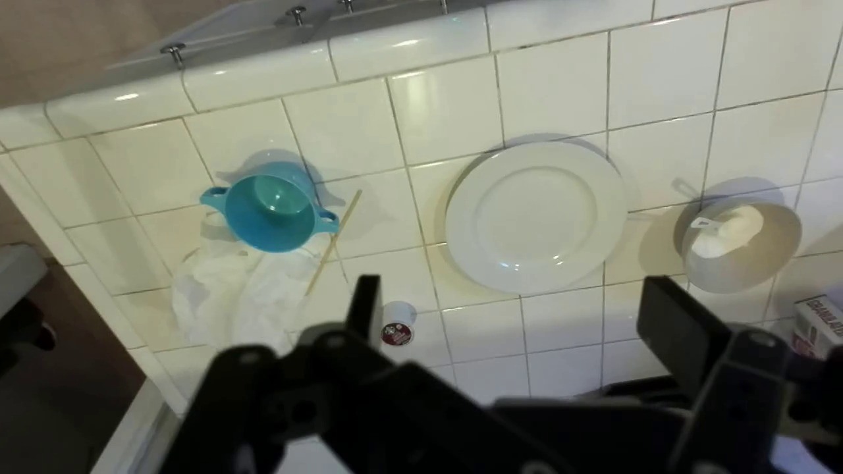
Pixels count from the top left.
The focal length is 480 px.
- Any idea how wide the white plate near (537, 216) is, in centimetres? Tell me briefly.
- The real width of the white plate near (537, 216) is roughly 21.4 cm.
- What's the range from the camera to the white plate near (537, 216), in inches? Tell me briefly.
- The white plate near (537, 216) appears at a camera distance of 22.9 in.
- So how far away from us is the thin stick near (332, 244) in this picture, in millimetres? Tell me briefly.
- From where the picture was taken, the thin stick near (332, 244) is about 612 mm away.
